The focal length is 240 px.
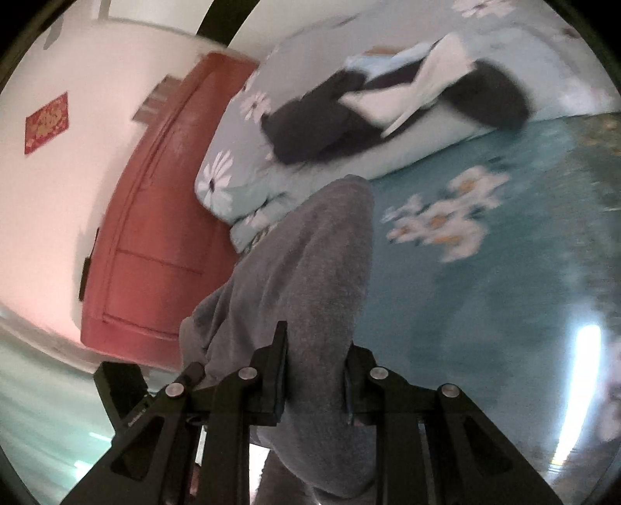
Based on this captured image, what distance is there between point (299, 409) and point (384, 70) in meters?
0.613

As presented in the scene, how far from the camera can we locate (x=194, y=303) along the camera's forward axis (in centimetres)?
85.4

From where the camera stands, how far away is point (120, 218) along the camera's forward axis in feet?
2.316

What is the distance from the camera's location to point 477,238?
0.283m

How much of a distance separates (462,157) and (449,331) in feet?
0.940

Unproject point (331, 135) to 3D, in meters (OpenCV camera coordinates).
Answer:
(0.042, -0.269, 0.434)

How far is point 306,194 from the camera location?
0.570 m

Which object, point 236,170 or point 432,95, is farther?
point 236,170

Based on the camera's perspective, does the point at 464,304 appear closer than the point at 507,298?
No

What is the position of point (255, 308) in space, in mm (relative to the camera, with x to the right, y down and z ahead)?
(-36, 26, 151)

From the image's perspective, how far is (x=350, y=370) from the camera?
86mm

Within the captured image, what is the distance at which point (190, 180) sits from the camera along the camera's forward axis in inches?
34.19

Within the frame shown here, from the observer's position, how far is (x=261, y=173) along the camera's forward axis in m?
0.677

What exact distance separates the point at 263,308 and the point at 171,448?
10.4 cm

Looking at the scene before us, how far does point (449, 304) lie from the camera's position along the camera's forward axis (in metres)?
0.299

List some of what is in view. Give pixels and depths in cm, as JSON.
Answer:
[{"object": "bed", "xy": [484, 302], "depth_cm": 25.6}, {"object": "red wooden headboard", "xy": [156, 216], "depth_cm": 78.8}]

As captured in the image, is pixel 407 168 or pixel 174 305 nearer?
pixel 407 168

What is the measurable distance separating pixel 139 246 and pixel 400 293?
895 mm
